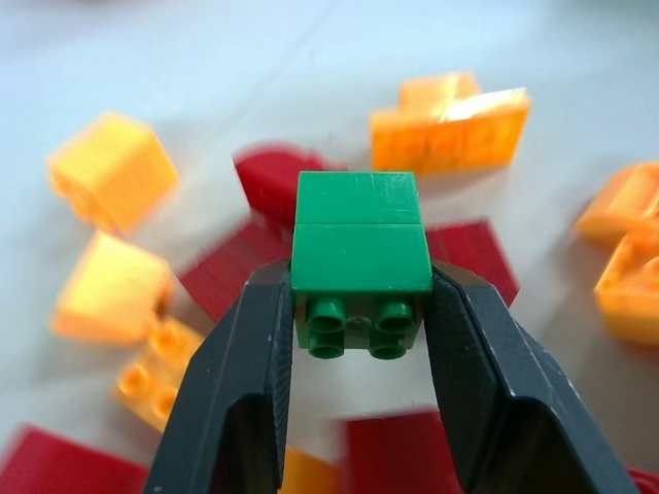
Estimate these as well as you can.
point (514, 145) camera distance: 18 centimetres
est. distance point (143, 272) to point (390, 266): 11 centimetres
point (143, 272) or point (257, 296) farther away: point (143, 272)
